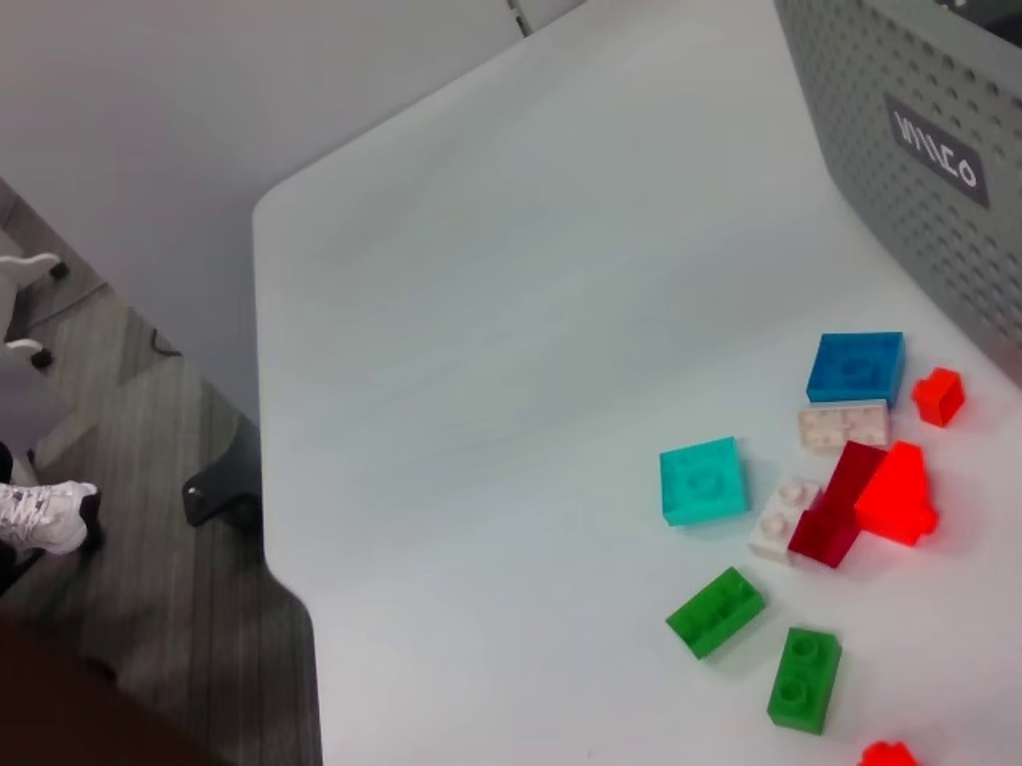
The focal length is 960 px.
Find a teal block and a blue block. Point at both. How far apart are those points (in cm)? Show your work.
Teal block: pixel (703, 481), depth ≈ 38.4 cm
Blue block: pixel (855, 366), depth ≈ 38.5 cm
Difference in the image plane ≈ 7.5 cm
Depth difference = 38.5 − 38.4 = 0.1 cm
Straight-line distance = √(difference in the image plane² + depth difference²) = √(7.5² + 0.1²) = 7.5 cm
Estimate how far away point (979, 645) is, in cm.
30.8
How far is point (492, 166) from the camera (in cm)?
62.0
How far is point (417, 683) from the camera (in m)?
0.393
